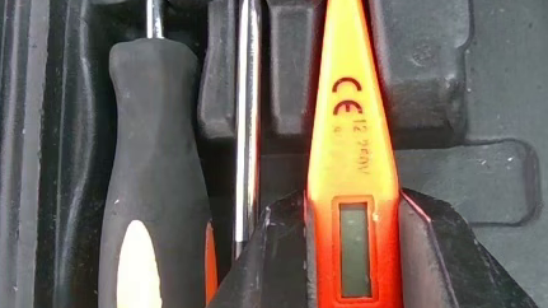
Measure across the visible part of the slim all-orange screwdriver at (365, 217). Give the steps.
Actual span ~ 1.6 cm
Opposite edges: (310, 219), (397, 217)
Span in pixels = sqrt((397 - 310)**2 + (219 - 217)**2) = 87 px
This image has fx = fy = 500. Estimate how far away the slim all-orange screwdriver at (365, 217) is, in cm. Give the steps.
Distance from the camera = focal length * actual span / span in pixels = 500 * 1.6 / 87 = 9.2 cm
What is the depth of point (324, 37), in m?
0.101
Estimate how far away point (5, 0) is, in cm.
10.2
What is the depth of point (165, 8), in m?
0.111
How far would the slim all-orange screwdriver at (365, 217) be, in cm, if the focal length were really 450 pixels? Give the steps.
Distance from the camera = focal length * actual span / span in pixels = 450 * 1.6 / 87 = 8.3 cm
